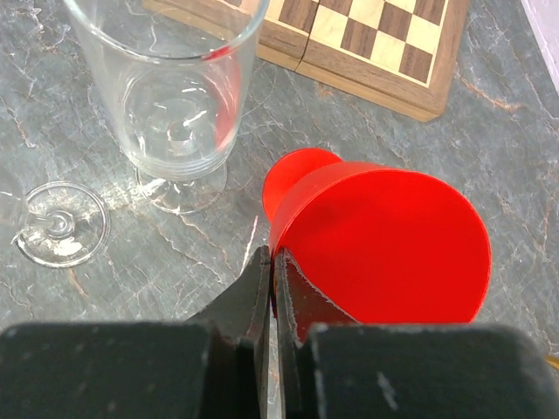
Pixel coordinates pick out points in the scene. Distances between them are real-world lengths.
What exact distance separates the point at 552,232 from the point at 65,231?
47.1 cm

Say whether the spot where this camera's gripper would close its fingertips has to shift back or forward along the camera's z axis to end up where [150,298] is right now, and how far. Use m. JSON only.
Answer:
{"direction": "forward", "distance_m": 0.152}

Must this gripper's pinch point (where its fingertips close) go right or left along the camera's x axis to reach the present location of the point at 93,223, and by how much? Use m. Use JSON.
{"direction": "left", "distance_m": 0.144}

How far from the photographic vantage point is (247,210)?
32.6 centimetres

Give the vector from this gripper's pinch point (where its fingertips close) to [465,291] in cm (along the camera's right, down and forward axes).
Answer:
(7.7, 1.5, 0.1)

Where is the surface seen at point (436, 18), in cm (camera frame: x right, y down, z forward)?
(15.0, -18.2, 35.9)

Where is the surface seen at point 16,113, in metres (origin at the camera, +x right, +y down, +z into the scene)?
(-0.205, -0.075, 0.290)

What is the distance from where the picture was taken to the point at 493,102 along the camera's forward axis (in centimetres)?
39.7

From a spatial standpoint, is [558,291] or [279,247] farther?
[558,291]

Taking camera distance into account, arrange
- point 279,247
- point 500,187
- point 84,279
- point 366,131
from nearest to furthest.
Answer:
point 279,247 < point 84,279 < point 366,131 < point 500,187

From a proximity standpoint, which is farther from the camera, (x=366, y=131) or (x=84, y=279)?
(x=366, y=131)

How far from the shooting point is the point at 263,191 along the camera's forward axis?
324 millimetres

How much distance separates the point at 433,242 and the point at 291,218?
0.07 meters

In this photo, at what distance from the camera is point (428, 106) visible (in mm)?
350

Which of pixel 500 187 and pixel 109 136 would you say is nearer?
pixel 109 136

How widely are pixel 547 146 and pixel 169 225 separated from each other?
1.320 ft

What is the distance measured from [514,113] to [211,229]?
1.118ft

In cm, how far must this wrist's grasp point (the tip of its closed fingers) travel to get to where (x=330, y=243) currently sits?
4.4

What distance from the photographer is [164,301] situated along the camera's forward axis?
0.30 m

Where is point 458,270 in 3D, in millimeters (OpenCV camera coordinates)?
(74, 25, 154)

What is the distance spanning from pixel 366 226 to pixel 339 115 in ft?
0.66

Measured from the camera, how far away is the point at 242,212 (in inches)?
12.77

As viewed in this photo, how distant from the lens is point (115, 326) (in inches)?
1.34

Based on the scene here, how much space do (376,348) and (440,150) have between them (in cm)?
38.2

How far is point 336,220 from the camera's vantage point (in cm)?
18.1

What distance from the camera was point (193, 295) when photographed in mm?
309

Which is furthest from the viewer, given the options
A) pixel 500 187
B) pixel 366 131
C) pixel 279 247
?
pixel 500 187
